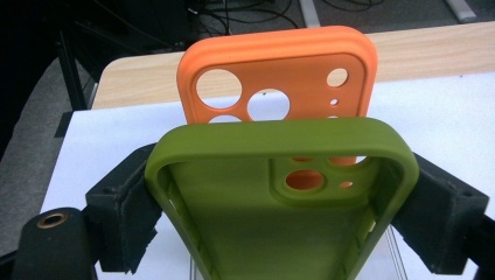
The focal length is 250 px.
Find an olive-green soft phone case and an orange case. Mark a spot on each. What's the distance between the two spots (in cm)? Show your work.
Olive-green soft phone case: at (280, 193), depth ≈ 8.6 cm
Orange case: at (274, 75), depth ≈ 9.0 cm
Gap across the image ≈ 4.1 cm
Depth gap = 9.0 − 8.6 = 0.4 cm
Total distance = √(gap across the image² + depth gap²) = √(4.1² + 0.4²) = 4.1 cm
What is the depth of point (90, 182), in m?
0.23
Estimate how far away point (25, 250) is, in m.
0.05
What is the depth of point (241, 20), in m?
1.39
